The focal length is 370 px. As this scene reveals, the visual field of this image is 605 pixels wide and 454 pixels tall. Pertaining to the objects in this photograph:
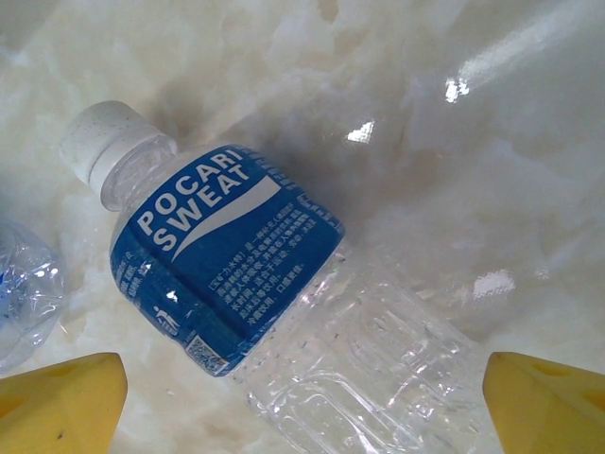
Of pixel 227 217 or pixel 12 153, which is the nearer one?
pixel 227 217

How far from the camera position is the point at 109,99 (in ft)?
0.496

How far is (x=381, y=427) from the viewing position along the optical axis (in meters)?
0.178

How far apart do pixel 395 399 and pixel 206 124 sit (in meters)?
0.146

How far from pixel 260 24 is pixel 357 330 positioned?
0.126 m

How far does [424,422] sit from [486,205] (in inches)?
4.16

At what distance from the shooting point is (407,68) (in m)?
0.123

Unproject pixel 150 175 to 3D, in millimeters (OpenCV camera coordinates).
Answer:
(-47, -17, 115)

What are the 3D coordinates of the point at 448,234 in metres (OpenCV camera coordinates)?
(0.054, 0.001, 0.138)

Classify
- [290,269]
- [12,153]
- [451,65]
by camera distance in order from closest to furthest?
[290,269]
[451,65]
[12,153]

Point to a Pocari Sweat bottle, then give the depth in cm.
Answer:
(228, 256), 9.6 cm

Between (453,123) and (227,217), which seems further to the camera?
(453,123)

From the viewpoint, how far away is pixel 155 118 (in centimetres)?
14.9

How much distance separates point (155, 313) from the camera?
0.337ft

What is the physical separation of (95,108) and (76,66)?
0.159ft

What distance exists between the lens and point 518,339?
14.6cm

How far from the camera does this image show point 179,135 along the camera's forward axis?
150 millimetres

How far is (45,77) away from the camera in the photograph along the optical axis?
154 mm
